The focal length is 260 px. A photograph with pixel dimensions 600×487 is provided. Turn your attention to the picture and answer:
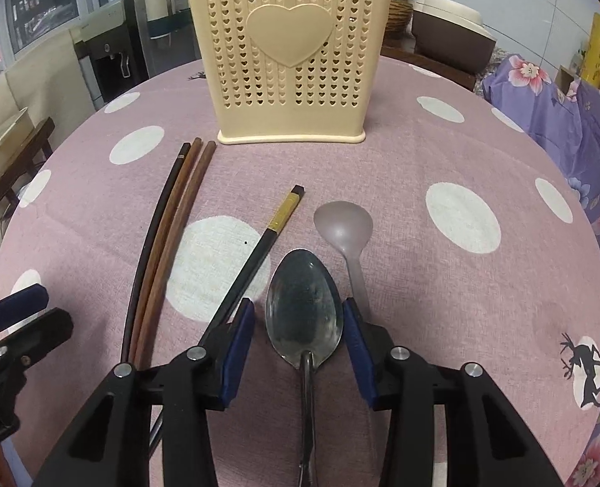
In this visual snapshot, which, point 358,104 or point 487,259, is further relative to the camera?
point 358,104

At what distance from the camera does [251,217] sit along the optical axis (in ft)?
0.537

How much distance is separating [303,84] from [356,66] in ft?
0.141

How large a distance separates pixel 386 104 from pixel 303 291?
26.0cm

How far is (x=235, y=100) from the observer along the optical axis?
0.176 meters

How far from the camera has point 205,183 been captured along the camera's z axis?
0.598 feet

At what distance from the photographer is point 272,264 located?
0.144 m

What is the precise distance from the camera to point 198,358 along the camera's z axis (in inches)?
2.86

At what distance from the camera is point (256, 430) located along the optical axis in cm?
9.5

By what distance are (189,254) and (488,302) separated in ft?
0.630

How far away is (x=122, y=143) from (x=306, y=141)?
21.1 cm

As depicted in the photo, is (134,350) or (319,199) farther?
(319,199)

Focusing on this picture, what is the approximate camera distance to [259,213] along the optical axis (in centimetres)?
16.5

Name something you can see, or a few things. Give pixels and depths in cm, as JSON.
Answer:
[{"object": "metal spoon", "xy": [304, 308], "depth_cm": 11.5}, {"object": "plastic spoon", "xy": [346, 229], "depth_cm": 15.7}]

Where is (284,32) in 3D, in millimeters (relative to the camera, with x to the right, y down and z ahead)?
(-10, -141, 128)

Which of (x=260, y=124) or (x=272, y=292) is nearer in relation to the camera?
(x=272, y=292)

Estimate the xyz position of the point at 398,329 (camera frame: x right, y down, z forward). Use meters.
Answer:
(0.052, 0.045, 0.123)

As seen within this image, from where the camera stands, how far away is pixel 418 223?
162 mm
